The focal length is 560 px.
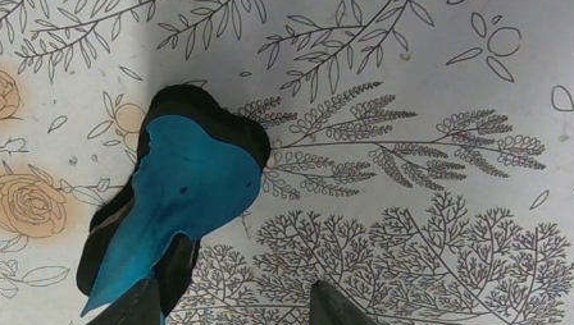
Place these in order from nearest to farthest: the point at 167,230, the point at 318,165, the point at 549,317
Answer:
the point at 167,230, the point at 318,165, the point at 549,317

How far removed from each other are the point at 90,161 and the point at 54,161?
1.2cm

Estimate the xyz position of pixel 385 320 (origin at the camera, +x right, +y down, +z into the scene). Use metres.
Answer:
(0.035, 0.057, 0.198)

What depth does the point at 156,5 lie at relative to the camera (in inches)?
6.01

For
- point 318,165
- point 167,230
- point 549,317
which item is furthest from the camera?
point 549,317

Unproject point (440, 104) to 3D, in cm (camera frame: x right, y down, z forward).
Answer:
(4.2, -1.6, 16.2)

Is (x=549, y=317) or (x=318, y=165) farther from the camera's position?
(x=549, y=317)

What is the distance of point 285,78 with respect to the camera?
0.526 feet

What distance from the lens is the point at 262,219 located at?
7.15 inches

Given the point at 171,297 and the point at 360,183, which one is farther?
the point at 360,183

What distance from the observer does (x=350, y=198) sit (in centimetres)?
17.7

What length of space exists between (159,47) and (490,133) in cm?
9.7

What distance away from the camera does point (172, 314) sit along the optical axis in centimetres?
20.2

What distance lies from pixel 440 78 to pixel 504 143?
0.092 feet

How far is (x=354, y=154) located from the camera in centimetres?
17.0

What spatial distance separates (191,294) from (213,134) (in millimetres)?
74

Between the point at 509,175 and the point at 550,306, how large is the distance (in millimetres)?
55

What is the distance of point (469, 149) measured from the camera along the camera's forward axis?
0.551ft

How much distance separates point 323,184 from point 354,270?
0.115 ft

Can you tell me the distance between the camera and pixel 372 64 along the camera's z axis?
0.518ft

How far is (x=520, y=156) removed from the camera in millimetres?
168

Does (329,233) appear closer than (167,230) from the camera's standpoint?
No

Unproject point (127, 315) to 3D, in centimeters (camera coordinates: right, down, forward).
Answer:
(-3.2, 3.0, 10.6)
